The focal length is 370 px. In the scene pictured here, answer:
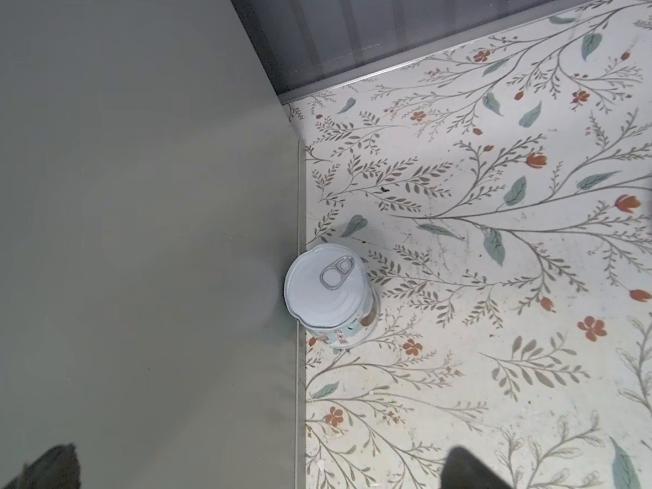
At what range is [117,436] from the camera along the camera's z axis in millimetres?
142

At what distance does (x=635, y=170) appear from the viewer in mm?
364

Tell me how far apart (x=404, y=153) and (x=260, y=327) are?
256mm

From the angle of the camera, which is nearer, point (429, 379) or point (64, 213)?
point (64, 213)

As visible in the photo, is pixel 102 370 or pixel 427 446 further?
pixel 427 446

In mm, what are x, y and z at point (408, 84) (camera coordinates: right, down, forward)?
(94, -181, 483)

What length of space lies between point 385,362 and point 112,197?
10.58 inches

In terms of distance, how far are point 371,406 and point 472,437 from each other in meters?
0.08

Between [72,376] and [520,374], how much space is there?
314 mm

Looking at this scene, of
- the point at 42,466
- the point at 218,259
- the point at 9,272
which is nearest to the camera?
the point at 42,466

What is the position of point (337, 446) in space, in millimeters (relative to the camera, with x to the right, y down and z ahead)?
(7, 165, 326)

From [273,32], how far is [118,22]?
0.36 m

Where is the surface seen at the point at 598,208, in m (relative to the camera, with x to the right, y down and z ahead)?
(0.221, -0.027, 0.358)

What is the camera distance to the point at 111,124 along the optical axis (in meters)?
0.16

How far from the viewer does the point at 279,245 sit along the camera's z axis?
1.172ft

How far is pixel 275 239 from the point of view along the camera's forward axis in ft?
1.15

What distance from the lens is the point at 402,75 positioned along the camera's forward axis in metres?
0.49

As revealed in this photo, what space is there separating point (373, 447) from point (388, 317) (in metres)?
0.11

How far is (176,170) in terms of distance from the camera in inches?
8.26

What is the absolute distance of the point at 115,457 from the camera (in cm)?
13.9

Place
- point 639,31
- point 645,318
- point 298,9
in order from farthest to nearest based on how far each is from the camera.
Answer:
point 298,9
point 639,31
point 645,318

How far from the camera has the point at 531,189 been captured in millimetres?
382
